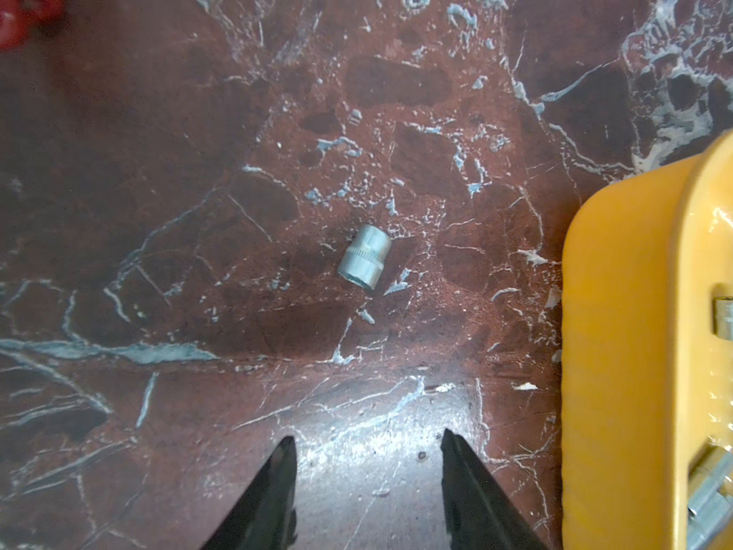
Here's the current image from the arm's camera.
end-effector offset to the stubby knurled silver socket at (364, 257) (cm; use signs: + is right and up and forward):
(-0.3, 3.5, 5.6)
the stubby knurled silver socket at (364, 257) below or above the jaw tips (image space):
above
